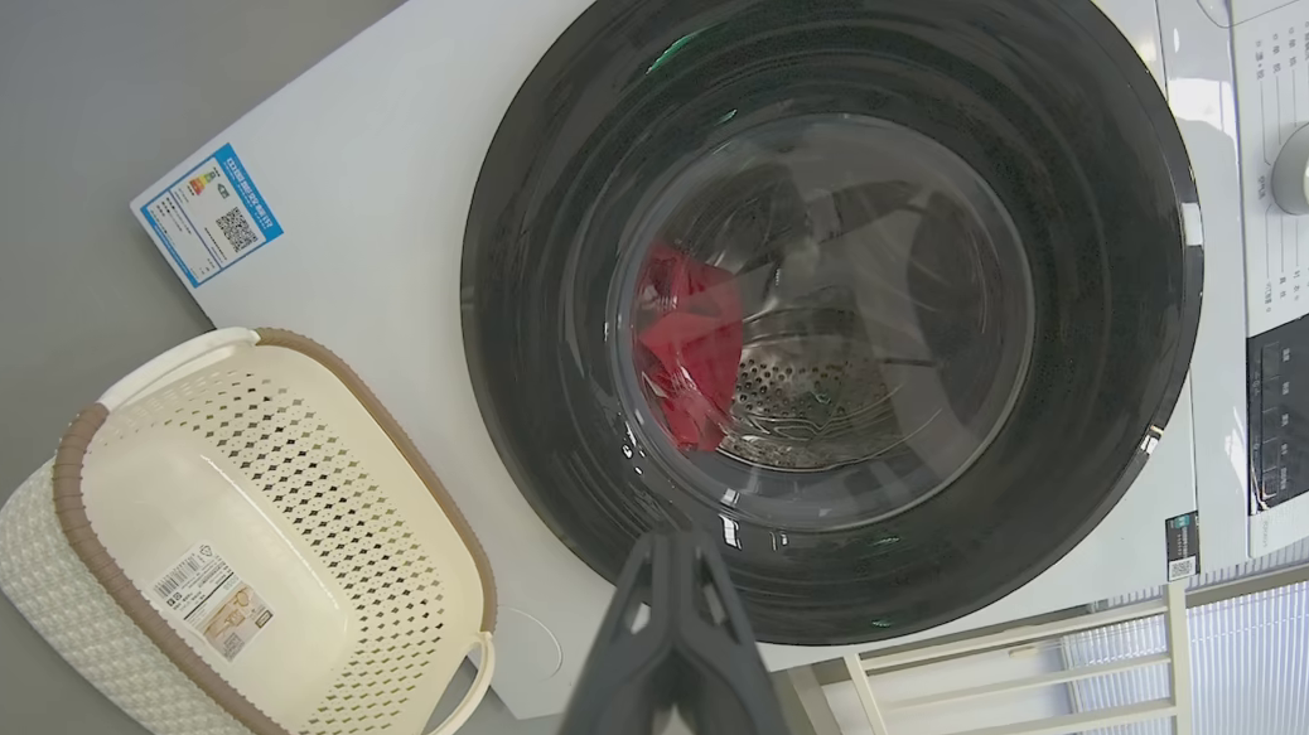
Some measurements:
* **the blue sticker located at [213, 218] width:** 6.4 cm
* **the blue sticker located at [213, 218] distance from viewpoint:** 40.9 cm
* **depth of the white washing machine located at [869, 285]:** 43.1 cm
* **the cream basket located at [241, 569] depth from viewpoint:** 43.5 cm
